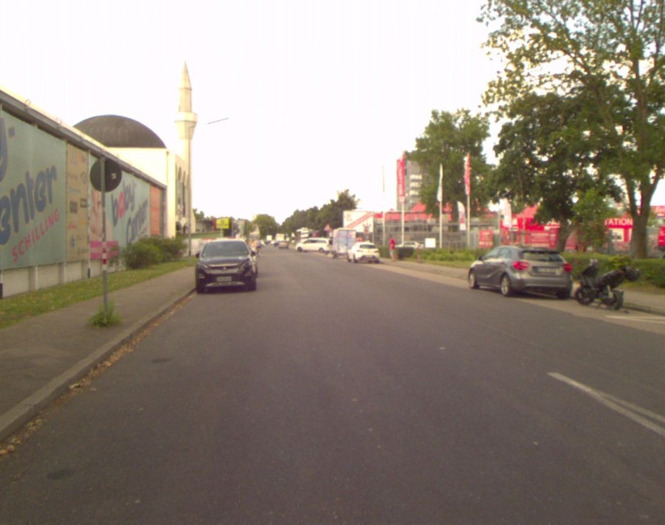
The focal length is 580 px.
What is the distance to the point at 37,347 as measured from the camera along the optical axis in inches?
339

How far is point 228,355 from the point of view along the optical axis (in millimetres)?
8375

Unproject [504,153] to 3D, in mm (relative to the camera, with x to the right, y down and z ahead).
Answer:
(10431, -6618, 34914)

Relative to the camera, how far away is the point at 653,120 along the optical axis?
2909cm

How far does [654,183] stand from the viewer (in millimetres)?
27575

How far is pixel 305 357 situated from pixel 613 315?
27.1 ft

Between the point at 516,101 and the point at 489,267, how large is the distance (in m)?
15.7

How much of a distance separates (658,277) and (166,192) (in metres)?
49.8

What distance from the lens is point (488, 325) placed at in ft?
36.7

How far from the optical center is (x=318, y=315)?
12586 mm

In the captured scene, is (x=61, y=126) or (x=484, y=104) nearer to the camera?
(x=61, y=126)

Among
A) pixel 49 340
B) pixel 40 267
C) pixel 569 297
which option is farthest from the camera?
pixel 40 267

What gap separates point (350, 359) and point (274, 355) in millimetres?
1106

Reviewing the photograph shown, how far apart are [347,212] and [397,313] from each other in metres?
67.1

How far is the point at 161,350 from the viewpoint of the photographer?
9.08m

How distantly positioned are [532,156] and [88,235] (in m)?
26.2

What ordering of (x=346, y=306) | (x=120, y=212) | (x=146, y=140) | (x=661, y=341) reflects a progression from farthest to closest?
(x=146, y=140)
(x=120, y=212)
(x=346, y=306)
(x=661, y=341)

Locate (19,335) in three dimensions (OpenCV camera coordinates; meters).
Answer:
(-5.21, 1.22, 9.60)

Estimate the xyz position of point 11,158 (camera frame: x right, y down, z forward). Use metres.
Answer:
(-12.33, -4.01, 21.79)

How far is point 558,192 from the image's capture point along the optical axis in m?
33.2

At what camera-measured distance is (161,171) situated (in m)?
63.6

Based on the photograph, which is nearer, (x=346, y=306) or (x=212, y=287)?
(x=346, y=306)

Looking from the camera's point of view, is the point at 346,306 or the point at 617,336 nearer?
the point at 617,336
